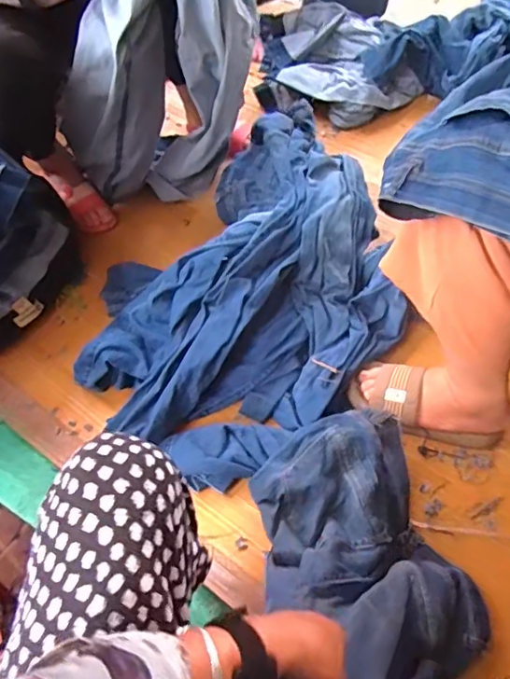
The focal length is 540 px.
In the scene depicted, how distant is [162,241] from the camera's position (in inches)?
47.20

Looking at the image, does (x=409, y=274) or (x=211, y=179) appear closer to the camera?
(x=409, y=274)

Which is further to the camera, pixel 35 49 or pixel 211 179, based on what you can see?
pixel 211 179

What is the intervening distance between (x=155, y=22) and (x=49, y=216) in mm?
427

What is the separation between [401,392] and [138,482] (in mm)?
593

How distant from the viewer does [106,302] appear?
108.5 cm

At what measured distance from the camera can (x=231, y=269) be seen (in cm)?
93.2

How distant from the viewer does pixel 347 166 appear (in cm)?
110.3

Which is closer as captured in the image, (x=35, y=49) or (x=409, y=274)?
(x=409, y=274)

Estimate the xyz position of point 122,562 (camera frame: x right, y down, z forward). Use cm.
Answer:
(-9.3, 15.8, 38.1)

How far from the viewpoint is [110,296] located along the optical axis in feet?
3.561

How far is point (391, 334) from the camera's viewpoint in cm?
100.2

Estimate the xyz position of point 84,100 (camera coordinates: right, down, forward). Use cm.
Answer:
(-32.6, -45.9, 103.1)

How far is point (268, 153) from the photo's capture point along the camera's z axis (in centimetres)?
114.7

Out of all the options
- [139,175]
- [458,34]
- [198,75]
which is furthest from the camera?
[458,34]

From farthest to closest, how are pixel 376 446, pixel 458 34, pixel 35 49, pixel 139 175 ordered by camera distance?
1. pixel 458 34
2. pixel 139 175
3. pixel 35 49
4. pixel 376 446

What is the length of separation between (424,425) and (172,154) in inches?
31.14

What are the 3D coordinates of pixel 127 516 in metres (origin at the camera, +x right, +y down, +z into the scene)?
(-0.093, 0.128, 0.391)

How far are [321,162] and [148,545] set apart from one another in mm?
849

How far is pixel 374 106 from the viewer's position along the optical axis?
1435mm

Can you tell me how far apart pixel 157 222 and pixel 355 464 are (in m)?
0.761

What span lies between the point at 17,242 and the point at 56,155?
0.288 metres

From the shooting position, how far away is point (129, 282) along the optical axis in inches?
42.66
